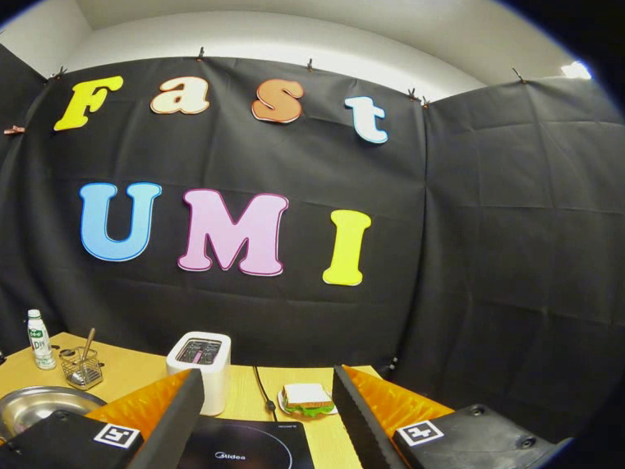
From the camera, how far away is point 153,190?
81.1 cm

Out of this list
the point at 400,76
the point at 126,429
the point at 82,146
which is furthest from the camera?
the point at 400,76

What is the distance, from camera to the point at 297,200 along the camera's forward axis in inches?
37.92

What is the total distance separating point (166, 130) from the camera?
843mm

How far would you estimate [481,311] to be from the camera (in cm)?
81.4

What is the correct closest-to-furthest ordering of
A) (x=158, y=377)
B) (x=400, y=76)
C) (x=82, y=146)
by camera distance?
(x=158, y=377) → (x=82, y=146) → (x=400, y=76)

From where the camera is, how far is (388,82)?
128.0 centimetres

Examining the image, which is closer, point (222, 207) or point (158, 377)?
point (158, 377)

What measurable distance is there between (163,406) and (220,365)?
0.44 m

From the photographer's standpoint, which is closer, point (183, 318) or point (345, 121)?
point (183, 318)

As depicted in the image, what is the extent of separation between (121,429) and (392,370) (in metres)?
1.23

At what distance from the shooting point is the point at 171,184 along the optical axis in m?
0.83

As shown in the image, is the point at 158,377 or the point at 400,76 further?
the point at 400,76

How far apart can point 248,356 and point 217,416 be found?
0.42 metres

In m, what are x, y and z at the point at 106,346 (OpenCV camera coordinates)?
(-0.689, 0.429, 0.626)

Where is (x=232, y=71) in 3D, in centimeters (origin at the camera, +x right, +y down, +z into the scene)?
(-32.0, -87.4, 97.6)

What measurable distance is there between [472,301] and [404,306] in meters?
0.31

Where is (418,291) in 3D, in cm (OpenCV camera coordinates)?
(46.6, 26.4, 106.5)

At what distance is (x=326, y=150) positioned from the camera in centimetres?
102.7

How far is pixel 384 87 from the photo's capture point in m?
1.22

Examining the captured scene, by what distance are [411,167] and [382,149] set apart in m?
0.16

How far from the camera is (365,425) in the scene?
0.08 metres

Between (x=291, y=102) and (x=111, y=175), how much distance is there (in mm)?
804
